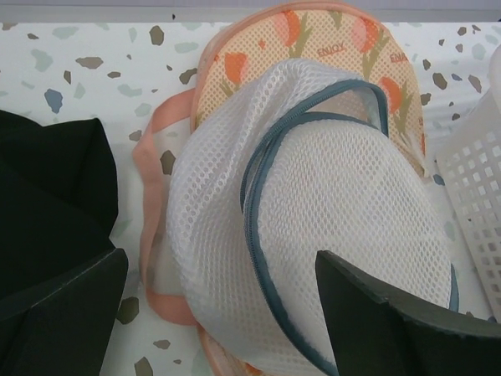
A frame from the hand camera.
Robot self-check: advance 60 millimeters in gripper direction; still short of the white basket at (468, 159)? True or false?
true
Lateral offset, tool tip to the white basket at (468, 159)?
right: 18.4 centimeters
